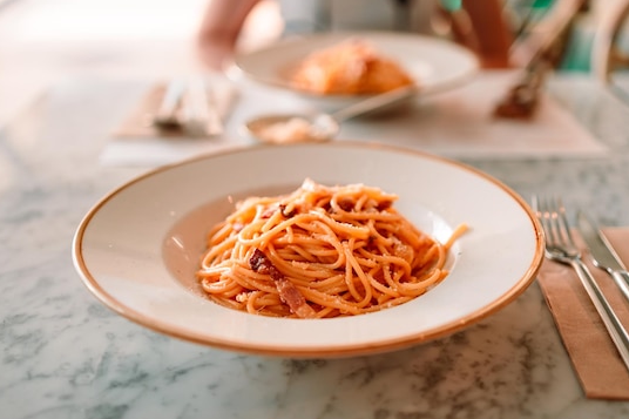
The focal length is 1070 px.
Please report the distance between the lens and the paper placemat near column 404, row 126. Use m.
Looks like 0.889 metres.
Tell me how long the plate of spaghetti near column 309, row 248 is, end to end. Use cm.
27.2 centimetres end to end.
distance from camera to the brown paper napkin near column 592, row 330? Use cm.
Estimated at 59.5 centimetres.
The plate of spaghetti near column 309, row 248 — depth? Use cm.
The depth is 62.1 centimetres.
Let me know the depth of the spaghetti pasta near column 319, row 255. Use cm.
The spaghetti pasta near column 319, row 255 sits about 61.9 centimetres away.
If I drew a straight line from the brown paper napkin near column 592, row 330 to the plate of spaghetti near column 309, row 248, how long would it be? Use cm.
16.6 centimetres
